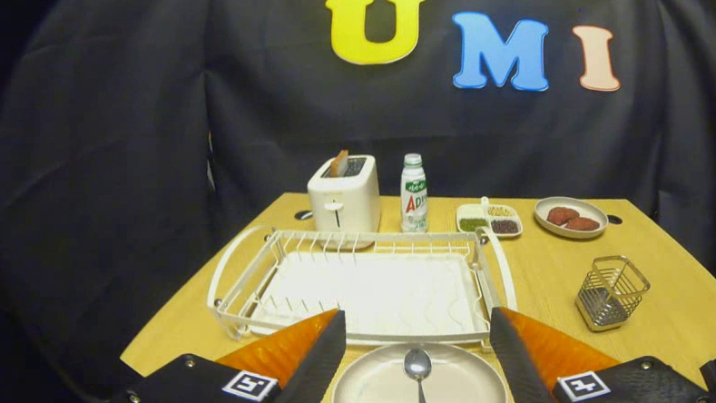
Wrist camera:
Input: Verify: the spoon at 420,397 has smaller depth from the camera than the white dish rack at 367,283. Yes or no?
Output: Yes
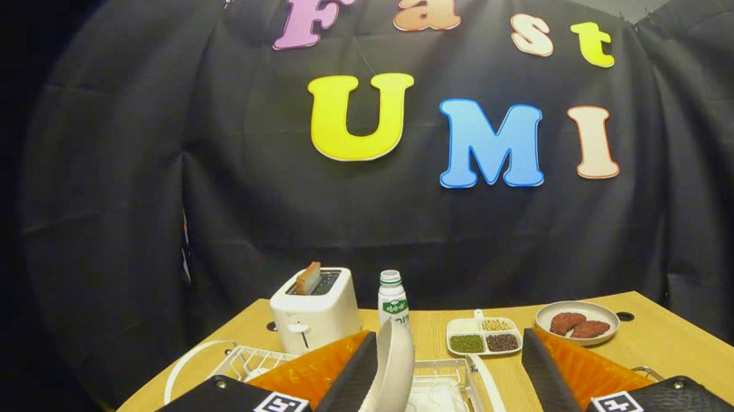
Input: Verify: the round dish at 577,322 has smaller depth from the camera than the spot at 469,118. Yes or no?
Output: Yes
